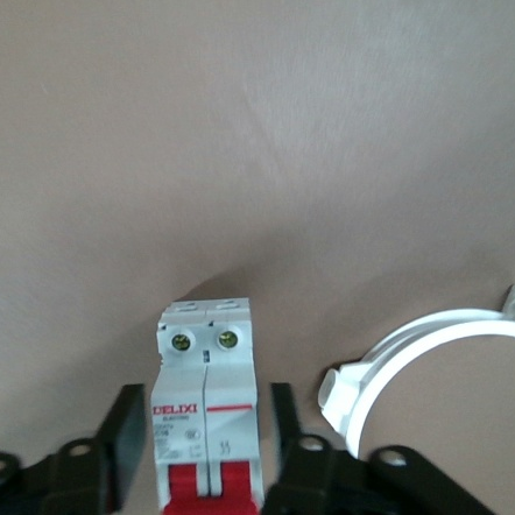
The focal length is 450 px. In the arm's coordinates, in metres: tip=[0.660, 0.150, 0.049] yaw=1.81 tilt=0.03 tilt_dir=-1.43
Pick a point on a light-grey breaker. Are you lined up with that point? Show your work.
Light-grey breaker: at (206, 397)
Spot straight below the gripper: (205, 406)
Offset right in the picture ≈ 0.003 m
Offset up in the picture ≈ 0.011 m
Picture right, in the arm's axes = (cos(yaw), sin(yaw)) = (cos(1.81), sin(1.81)) = (-0.237, 0.972)
Picture up, in the arm's axes = (-sin(yaw), cos(yaw)) = (-0.972, -0.237)
Move = offset right × picture right + offset up × picture up = 0.003 × (-0.237, 0.972) + 0.011 × (-0.972, -0.237) = (-0.011, 0.000) m
Target = tip + move = (0.660, 0.150) + (-0.011, 0.000) = (0.649, 0.150) m
Length of the move = √((-0.011)² + 0.000²) = 0.011 m
Lined up (within 0.02 m)? 0.011 < 0.02, so yes
